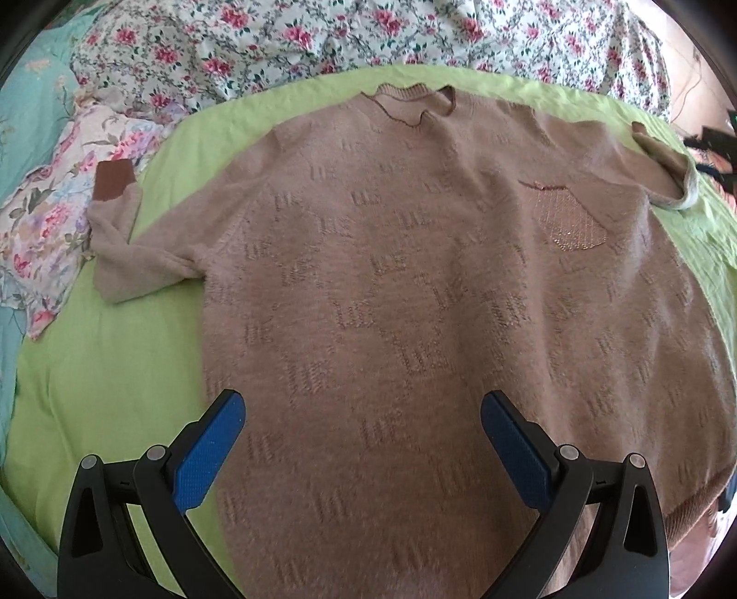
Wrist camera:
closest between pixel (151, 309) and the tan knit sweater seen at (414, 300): The tan knit sweater seen at (414, 300)
